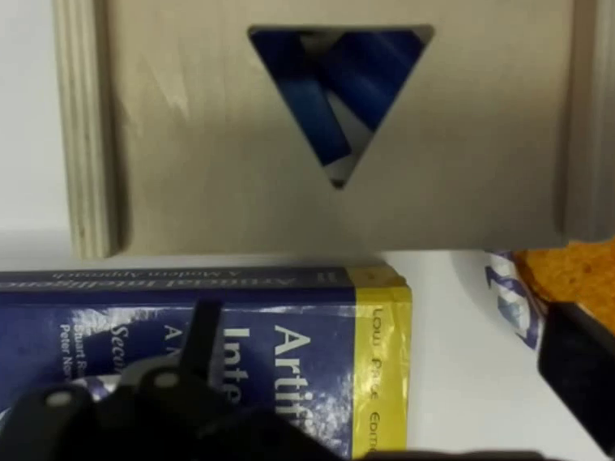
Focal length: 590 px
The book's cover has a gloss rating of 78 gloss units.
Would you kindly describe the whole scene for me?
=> A wooden piece with a triangular cutout sits above a blue and yellow book on a white surface, with something blue and white showing through the cutout. An orange-brown object with a blue and white striped item beside it is partly visible at the right. Dark gripper parts reach in from the bottom of the view.
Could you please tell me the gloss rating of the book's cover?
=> The book's cover has a gloss rating of 78 gloss units.
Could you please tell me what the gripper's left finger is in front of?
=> The gripper's left finger is in front of a blue and yellow book.
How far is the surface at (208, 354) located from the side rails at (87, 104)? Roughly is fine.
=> 7cm
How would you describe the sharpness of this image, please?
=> Somewhat soft and slightly blurry.
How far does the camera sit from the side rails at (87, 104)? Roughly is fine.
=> 15cm
